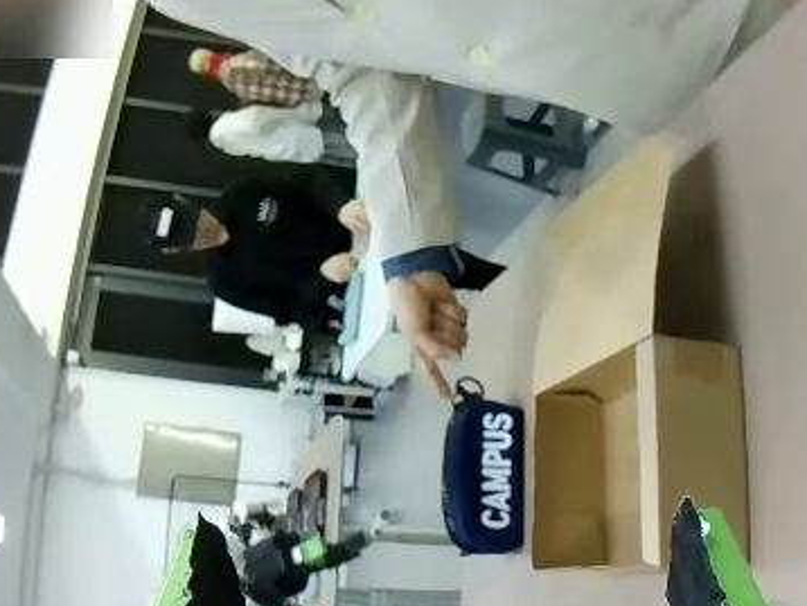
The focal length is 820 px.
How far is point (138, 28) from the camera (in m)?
6.895
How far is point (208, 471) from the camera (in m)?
5.938
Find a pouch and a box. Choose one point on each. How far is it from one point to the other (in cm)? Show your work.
Pouch: at (485, 478), depth ≈ 105.5 cm
Box: at (645, 449), depth ≈ 61.5 cm
Difference in the image plane ≈ 15.6 cm
Depth difference = 105.5 − 61.5 = 44.0 cm
Distance = √(difference in the image plane² + depth difference²) = √(15.6² + 44.0²) = 46.7 cm
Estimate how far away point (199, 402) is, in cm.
607.9
